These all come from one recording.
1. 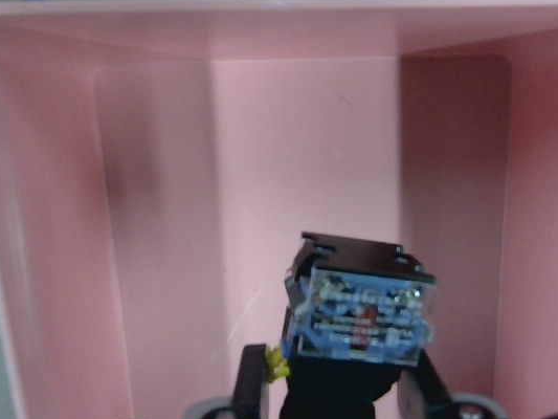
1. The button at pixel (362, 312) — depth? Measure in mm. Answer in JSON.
{"value_mm": 124}
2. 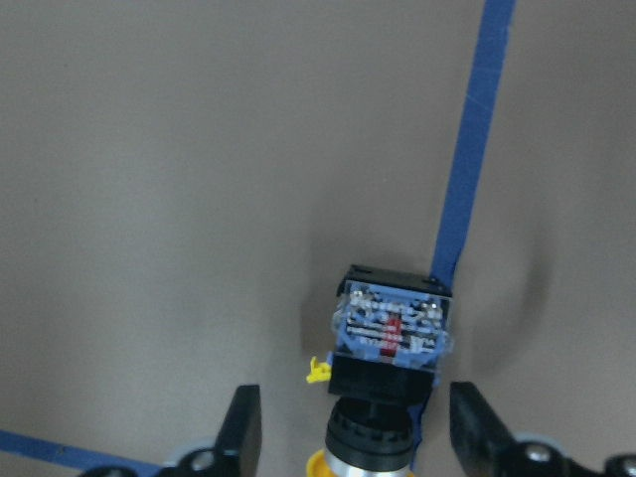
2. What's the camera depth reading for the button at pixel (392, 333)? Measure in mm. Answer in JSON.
{"value_mm": 146}
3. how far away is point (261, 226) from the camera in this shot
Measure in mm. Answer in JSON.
{"value_mm": 175}
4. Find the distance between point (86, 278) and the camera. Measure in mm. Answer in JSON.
{"value_mm": 187}
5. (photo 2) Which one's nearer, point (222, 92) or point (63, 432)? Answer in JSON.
{"value": "point (222, 92)"}
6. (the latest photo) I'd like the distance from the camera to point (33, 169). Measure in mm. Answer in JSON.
{"value_mm": 184}
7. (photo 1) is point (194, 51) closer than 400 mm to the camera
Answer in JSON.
{"value": true}
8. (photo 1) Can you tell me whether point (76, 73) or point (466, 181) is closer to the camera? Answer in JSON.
{"value": "point (76, 73)"}
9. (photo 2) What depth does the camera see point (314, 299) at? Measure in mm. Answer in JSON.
{"value_mm": 176}
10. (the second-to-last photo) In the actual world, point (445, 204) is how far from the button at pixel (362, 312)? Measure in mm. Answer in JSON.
{"value_mm": 161}
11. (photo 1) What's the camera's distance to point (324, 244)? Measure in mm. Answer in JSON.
{"value_mm": 141}
